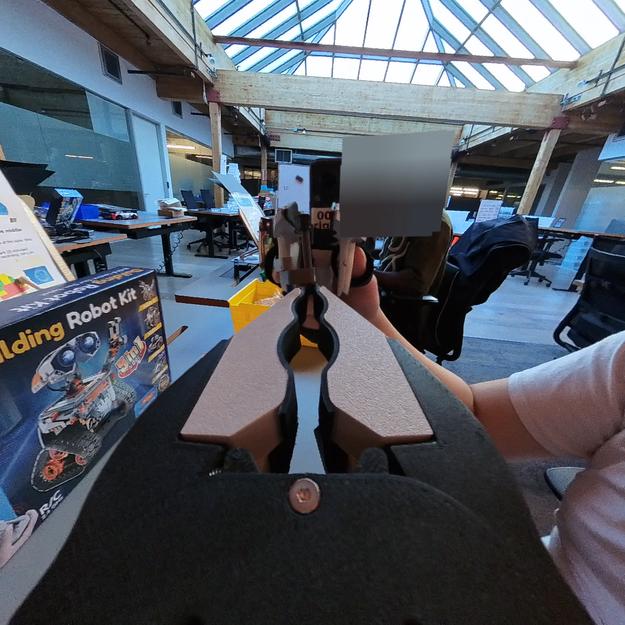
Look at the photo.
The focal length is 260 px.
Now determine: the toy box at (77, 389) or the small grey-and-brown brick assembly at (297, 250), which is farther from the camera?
The toy box.
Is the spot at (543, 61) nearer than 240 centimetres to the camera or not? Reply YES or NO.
NO.
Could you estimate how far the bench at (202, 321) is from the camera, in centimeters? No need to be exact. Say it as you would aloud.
Seventy-five centimetres.
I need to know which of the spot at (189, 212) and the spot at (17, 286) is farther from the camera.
The spot at (189, 212).
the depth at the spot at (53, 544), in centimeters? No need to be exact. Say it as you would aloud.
Twenty-seven centimetres.
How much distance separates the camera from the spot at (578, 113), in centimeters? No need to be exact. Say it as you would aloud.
Four hundred ninety-three centimetres.
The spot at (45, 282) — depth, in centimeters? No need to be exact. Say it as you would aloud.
Thirty-eight centimetres.
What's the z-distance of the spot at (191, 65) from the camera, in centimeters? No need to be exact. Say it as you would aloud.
Four hundred seventy-four centimetres.
